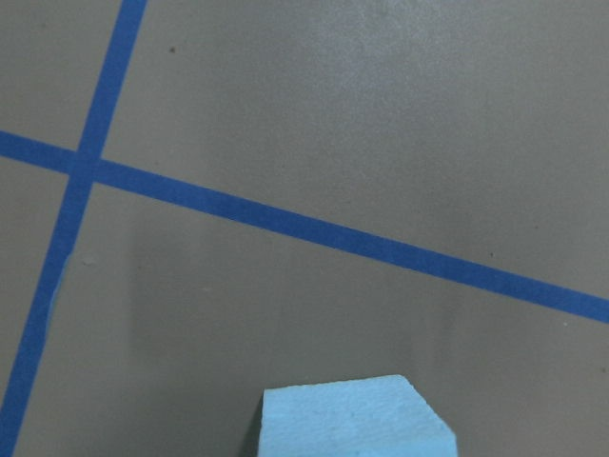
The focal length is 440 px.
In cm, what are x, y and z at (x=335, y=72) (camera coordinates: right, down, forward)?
(1.3, -6.5, 18.4)

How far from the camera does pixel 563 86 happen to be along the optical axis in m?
0.189

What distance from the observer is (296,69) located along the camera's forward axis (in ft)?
0.600

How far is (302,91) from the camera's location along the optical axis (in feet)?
0.601

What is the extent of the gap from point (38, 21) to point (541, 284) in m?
0.237

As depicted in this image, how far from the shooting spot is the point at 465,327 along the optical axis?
0.614 feet

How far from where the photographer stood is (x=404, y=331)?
186 mm

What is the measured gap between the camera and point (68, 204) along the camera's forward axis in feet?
0.584

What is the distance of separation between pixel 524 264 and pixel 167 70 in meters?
0.171

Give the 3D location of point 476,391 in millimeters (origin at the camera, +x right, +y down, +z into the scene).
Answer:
(73, 70, 187)

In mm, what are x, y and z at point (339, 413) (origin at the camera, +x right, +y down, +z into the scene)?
(12, 64, 150)

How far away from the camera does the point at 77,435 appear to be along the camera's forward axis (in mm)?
179

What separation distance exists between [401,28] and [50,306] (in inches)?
7.28

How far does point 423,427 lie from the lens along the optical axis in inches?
5.26

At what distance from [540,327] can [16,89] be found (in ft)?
0.786

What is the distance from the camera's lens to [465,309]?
0.187 m

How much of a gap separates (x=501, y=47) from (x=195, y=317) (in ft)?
0.567

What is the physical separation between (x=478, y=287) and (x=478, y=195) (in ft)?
0.128
